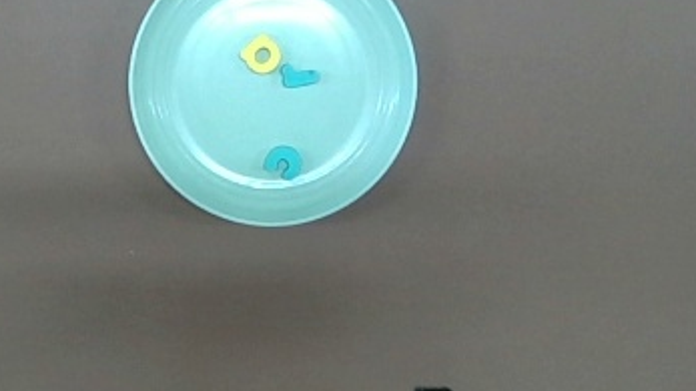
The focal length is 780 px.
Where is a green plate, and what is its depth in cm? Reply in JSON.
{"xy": [271, 57], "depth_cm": 54.7}
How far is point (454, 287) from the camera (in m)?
0.573
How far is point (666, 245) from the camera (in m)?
0.572
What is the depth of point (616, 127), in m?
0.564
